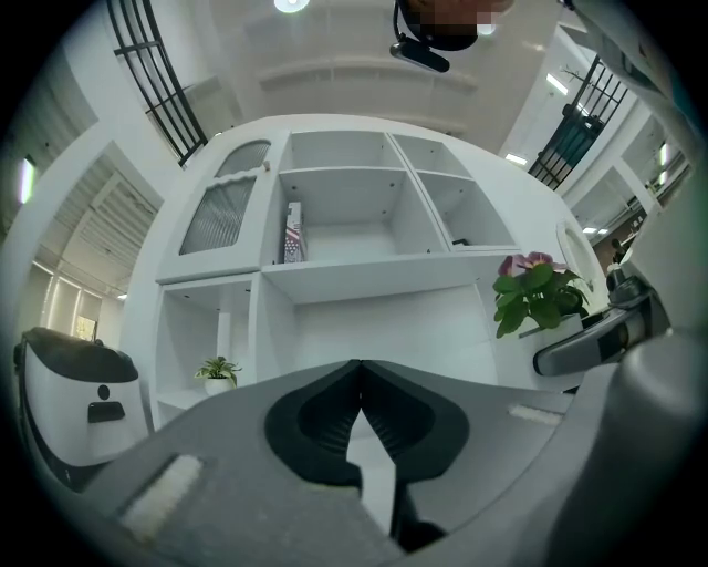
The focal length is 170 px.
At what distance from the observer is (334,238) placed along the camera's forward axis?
0.621 m

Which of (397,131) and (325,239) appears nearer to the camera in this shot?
(325,239)

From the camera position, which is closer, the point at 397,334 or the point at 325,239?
the point at 397,334

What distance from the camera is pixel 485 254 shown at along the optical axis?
0.349 metres

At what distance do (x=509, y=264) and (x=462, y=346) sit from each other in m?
0.485

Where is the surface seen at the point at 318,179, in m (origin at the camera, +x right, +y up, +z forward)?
(-0.115, 0.297, 0.451)

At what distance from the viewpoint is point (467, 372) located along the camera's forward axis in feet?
1.557

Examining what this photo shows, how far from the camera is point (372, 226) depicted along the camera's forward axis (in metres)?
0.650

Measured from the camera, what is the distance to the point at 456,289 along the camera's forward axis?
0.575 m

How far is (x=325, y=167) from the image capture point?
0.426m

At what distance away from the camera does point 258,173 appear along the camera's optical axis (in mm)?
385

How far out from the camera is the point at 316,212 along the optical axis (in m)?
0.571

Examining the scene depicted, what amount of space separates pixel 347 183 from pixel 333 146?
0.301m

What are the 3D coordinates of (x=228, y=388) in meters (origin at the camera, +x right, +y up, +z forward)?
(-0.255, -0.217, 0.249)

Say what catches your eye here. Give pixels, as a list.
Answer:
- flowers (537,290)

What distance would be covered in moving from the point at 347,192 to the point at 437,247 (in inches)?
13.15

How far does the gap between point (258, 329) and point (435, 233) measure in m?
0.417

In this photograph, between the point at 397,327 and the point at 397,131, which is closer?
the point at 397,327
